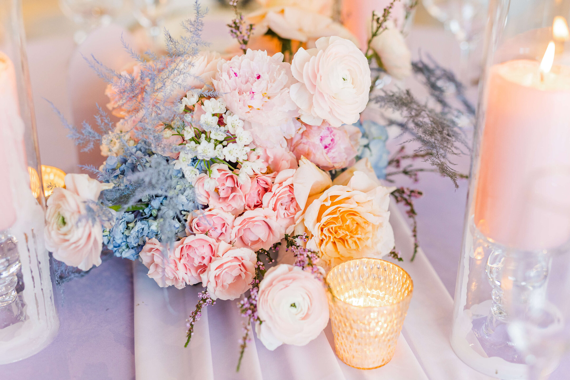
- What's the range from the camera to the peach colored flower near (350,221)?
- The depth is 19.9 in.
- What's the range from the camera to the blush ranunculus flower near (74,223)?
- The depth is 17.8 in.
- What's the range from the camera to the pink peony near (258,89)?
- The depth is 18.8 in.
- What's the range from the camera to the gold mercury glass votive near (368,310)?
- The depth is 17.5 in.
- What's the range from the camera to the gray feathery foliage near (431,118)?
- The depth is 24.1 in.
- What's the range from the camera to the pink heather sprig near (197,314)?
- The depth is 18.9 in.
